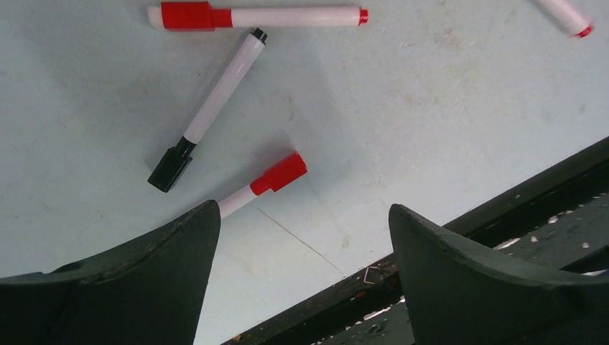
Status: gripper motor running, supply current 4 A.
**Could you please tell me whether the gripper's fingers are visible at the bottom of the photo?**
Yes, they are.

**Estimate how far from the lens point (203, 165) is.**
It's 7.3 inches away.

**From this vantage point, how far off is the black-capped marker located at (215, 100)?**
6.6 inches.

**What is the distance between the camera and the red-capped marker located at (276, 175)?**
Close to 7.0 inches.

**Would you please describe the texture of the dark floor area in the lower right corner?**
It has a speckled texture with many small light flecks on a dark background.

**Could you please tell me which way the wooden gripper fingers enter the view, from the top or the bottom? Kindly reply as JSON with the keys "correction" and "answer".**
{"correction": "The gripper fingers look black and smooth, not wooden.", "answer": "bottom"}

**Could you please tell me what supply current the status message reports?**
The status message reports a supply current of 4 A.

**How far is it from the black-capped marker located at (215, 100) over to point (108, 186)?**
Close to 3.4 inches.

